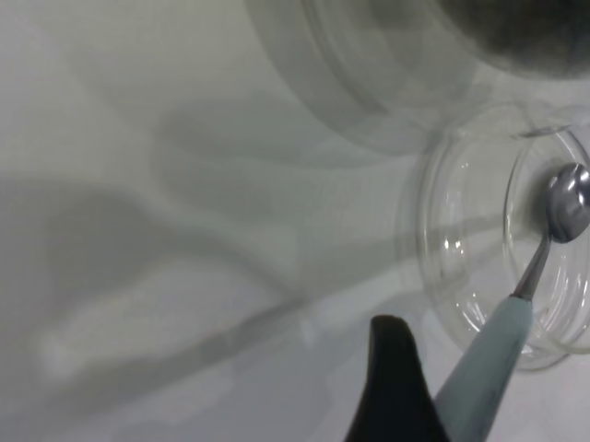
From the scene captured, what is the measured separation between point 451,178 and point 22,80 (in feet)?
0.43

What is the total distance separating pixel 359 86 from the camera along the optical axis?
17.3 centimetres

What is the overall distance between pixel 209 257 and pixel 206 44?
55 mm

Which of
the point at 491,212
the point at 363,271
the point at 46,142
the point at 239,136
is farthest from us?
the point at 491,212

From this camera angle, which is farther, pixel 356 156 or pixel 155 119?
pixel 356 156

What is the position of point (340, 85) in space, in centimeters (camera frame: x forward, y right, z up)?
(16.9, 1.2, 4.3)

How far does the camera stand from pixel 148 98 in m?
0.14

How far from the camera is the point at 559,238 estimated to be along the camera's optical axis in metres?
0.21

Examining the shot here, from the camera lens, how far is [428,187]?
0.18 meters

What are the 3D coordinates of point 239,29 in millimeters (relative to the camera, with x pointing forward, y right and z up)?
(152, -17, 53)

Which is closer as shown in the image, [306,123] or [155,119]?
[155,119]

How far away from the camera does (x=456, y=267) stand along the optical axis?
0.19 metres

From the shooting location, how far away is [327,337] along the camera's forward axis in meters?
0.16

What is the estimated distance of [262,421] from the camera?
0.498 feet

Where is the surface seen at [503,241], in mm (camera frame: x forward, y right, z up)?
(200, 71, -5)

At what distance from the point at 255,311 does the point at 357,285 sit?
0.114 feet

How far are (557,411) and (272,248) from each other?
0.14 metres

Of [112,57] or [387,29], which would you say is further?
[387,29]

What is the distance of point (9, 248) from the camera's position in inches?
4.77

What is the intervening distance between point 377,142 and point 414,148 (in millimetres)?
15

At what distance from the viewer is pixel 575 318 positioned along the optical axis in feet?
0.73

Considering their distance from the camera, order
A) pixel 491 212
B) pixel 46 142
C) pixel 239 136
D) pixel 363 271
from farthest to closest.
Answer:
pixel 491 212, pixel 363 271, pixel 239 136, pixel 46 142

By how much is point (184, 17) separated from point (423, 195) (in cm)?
9.1
